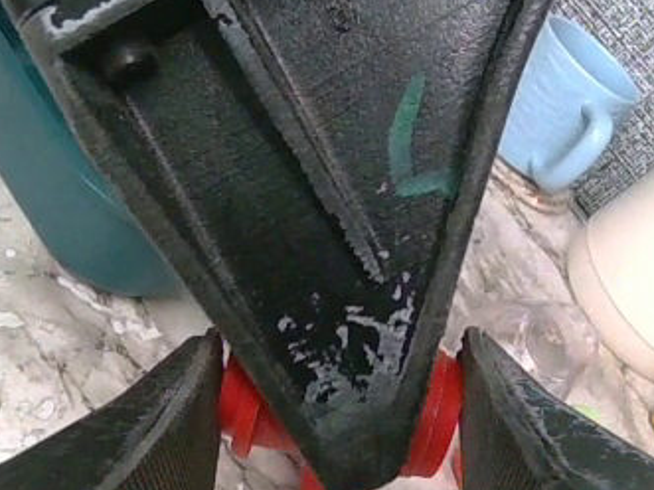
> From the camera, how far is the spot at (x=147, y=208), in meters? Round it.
0.10
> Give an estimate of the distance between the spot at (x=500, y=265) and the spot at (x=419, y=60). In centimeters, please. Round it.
41
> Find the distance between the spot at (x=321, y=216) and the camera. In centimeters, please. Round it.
10
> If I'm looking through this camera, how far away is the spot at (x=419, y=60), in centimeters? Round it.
10
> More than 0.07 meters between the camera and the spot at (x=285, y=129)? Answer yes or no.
yes
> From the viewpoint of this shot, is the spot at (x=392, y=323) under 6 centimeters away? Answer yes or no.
no
